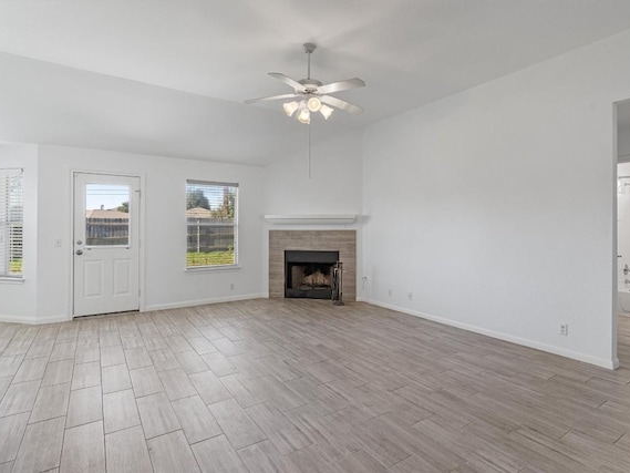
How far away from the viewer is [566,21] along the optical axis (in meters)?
2.87

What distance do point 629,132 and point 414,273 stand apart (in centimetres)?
321

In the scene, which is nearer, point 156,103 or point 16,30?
point 16,30

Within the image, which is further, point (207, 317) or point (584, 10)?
point (207, 317)

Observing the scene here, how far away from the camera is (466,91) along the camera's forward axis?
14.4ft

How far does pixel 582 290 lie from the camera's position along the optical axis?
3.35m

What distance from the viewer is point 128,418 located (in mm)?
2481

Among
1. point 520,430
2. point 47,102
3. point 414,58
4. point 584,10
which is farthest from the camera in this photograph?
point 47,102

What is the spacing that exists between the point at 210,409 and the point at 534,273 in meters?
3.57

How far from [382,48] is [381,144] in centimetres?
256

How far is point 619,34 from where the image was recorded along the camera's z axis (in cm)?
305

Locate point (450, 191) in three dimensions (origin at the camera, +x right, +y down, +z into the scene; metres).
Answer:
(1.90, -0.64, 4.68)

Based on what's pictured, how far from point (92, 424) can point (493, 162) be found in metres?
4.72

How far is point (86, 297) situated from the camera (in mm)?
5296

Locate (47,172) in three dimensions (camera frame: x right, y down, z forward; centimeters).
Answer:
(-385, -93, 502)

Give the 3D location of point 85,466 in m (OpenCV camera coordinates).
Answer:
(-1.30, 1.31, 1.97)

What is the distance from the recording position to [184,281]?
6019mm

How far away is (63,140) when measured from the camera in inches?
195

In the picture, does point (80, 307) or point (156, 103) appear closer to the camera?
point (156, 103)

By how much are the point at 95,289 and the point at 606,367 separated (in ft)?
21.6

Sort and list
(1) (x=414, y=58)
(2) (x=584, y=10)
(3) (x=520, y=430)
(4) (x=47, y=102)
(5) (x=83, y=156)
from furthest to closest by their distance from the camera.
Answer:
1. (5) (x=83, y=156)
2. (4) (x=47, y=102)
3. (1) (x=414, y=58)
4. (2) (x=584, y=10)
5. (3) (x=520, y=430)

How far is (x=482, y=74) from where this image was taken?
392 cm

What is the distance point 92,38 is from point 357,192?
431 centimetres
